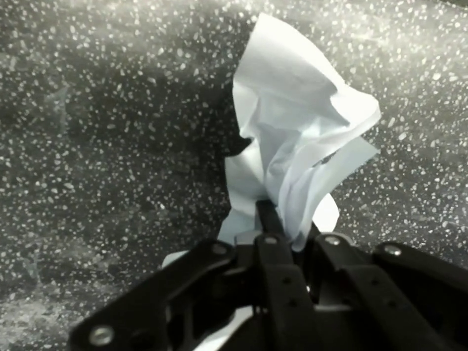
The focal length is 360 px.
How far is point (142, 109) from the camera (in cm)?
17.0
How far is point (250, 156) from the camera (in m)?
0.16
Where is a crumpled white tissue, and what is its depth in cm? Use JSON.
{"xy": [297, 109], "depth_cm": 14.9}
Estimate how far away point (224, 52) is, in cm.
16.5
